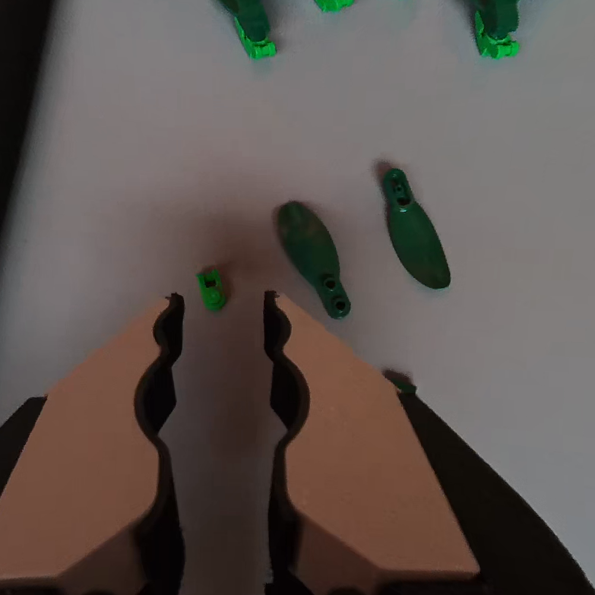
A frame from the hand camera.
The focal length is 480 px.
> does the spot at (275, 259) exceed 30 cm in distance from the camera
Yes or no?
No.
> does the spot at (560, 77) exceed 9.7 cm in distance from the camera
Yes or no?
Yes.
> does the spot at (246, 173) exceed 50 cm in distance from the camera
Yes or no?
No.
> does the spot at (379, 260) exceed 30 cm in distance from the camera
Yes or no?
No.
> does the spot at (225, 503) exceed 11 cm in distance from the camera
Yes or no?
Yes.
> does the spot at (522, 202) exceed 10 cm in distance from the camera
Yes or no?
Yes.
